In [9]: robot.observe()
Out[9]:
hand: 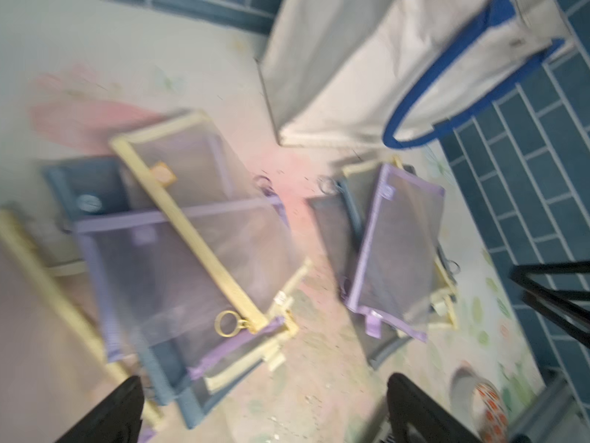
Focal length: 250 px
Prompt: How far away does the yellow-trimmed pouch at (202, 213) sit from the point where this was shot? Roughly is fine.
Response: 11 in

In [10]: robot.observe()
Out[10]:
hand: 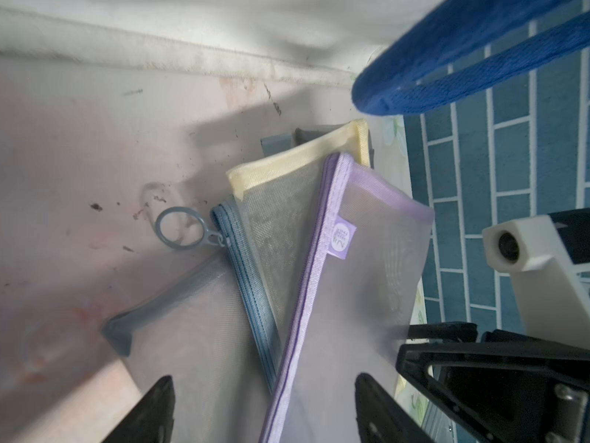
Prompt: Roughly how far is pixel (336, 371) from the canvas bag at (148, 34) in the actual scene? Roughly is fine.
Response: 8 in

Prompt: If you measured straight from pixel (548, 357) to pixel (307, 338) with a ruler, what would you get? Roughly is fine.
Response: 5 in

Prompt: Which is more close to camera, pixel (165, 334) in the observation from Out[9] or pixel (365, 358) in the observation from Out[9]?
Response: Pixel (165, 334) in the observation from Out[9]

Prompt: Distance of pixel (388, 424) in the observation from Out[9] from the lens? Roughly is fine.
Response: 12 in

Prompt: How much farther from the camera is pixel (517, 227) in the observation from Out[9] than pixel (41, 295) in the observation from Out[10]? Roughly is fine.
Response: 21 in

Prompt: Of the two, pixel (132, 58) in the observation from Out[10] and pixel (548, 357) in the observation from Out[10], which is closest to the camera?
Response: Pixel (132, 58) in the observation from Out[10]

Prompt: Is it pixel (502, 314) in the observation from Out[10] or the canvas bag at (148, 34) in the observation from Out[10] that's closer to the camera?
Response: The canvas bag at (148, 34) in the observation from Out[10]

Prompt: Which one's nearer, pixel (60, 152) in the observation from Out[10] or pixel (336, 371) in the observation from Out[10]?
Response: Pixel (60, 152) in the observation from Out[10]

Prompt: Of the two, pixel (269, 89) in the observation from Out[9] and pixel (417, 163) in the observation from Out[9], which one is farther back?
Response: Pixel (417, 163) in the observation from Out[9]

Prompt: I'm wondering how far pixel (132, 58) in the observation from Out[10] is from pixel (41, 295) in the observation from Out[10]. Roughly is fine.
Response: 4 in

